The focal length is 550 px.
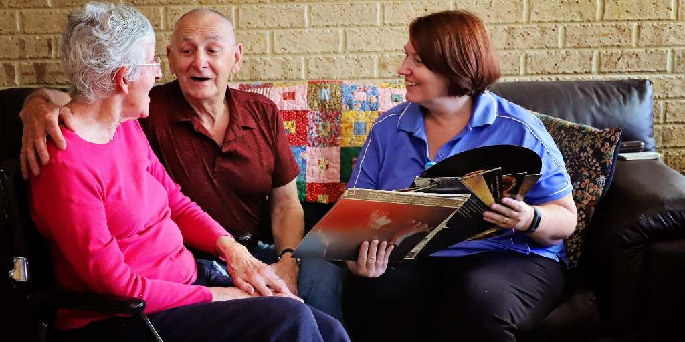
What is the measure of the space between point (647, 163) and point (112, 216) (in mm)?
1735

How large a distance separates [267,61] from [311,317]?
1518 mm

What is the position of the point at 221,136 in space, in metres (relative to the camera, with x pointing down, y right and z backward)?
(-0.11, -0.40, -1.80)

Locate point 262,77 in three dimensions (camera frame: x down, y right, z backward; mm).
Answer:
(-423, -363, -2490)

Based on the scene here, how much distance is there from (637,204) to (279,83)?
53.3 inches

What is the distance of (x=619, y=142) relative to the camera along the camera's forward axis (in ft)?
5.76

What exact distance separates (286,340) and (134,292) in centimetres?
34

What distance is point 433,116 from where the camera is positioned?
171cm

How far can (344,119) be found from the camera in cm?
210

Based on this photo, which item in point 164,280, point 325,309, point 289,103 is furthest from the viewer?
point 289,103

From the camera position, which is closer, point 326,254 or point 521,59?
point 326,254

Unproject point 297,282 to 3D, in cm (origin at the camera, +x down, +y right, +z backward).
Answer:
(34, -14, -166)

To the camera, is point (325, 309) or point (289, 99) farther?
point (289, 99)

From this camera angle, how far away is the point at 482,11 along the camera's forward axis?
7.89 ft

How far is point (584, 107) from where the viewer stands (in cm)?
211

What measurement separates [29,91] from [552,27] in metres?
2.12

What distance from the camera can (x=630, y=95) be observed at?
2131 mm

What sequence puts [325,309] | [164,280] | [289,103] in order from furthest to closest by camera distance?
[289,103], [325,309], [164,280]

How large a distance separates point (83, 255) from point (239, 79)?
1515mm

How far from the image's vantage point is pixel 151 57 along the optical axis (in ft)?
4.29

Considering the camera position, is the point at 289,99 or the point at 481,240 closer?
the point at 481,240

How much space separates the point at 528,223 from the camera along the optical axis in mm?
1416

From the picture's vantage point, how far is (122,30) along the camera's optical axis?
1.23 meters
